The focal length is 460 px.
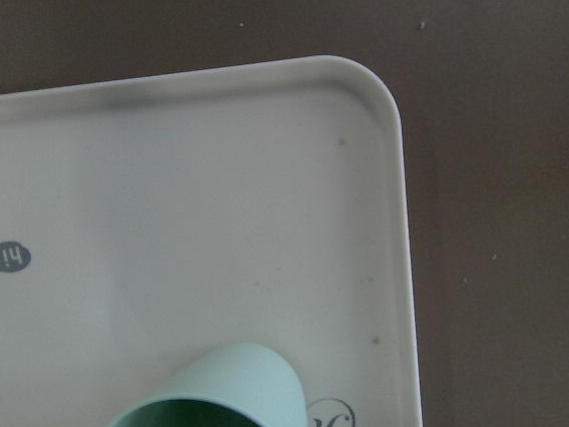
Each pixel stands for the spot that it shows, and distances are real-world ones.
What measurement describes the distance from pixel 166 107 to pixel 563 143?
18.4 centimetres

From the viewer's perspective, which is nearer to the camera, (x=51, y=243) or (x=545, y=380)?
(x=545, y=380)

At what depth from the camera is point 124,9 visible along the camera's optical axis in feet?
0.749

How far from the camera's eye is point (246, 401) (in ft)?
0.568

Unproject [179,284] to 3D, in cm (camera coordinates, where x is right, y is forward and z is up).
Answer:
(-5.2, 23.0, -3.5)

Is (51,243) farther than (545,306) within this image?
Yes

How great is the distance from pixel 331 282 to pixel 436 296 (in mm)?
49

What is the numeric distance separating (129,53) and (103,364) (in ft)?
0.516

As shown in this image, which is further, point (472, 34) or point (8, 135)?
point (8, 135)

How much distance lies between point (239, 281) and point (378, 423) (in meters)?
0.094

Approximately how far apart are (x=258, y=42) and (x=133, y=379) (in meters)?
0.178

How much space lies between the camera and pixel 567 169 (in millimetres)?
207

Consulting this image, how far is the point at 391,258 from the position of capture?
8.53 inches

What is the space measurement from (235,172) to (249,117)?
2.7 cm

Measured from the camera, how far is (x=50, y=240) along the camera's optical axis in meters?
0.237

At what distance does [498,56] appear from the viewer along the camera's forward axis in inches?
8.20

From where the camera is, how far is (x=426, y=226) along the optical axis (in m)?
0.216

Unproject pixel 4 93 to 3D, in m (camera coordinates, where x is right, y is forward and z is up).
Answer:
(-0.145, 0.238, 0.062)

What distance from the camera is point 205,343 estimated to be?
23.0 centimetres

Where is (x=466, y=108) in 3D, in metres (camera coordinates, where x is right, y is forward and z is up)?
(0.083, 0.211, 0.048)

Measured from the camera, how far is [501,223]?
0.212 metres
